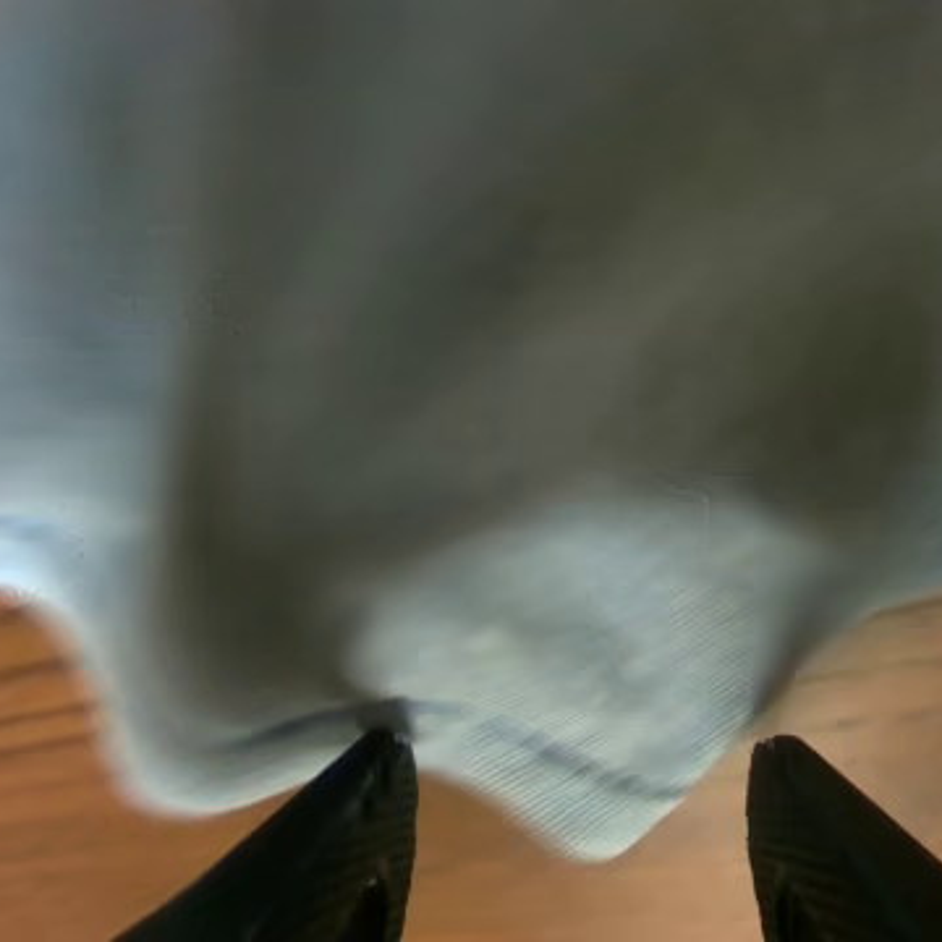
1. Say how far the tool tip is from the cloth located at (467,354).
~5.0 cm
